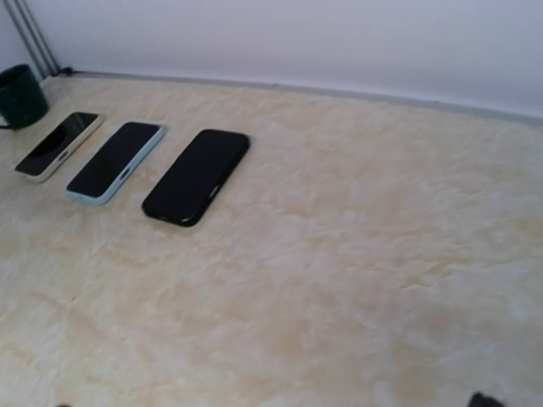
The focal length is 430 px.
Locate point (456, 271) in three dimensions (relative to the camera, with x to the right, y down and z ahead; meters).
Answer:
(0.171, 0.062, 0.371)

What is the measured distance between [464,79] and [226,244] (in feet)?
1.222

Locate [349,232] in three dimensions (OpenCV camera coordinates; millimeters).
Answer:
(82, 29, 423)

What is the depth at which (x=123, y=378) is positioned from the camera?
1.167 feet

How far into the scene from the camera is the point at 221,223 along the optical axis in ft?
1.518

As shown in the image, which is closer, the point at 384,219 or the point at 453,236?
the point at 453,236

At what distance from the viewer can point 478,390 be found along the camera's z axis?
29.6 centimetres

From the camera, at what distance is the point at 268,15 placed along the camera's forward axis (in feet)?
1.904

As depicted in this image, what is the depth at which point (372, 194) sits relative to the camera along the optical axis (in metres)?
0.452

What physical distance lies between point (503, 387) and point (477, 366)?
0.085 feet

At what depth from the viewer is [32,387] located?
36.0 centimetres

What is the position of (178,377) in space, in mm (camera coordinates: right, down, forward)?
(-75, 148, 349)

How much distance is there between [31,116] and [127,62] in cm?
20.1

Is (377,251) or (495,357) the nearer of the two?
(495,357)

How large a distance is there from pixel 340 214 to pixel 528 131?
263 millimetres

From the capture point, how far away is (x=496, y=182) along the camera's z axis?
0.431m

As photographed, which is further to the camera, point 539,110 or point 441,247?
point 539,110

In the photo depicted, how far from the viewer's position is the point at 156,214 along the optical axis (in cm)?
47.8

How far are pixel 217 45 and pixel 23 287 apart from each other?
449mm

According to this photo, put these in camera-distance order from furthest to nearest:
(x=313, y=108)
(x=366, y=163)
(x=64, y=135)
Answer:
(x=64, y=135), (x=313, y=108), (x=366, y=163)

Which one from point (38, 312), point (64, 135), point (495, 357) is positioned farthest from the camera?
point (64, 135)

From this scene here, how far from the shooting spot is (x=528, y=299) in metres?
0.337

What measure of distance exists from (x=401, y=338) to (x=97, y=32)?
72.6cm
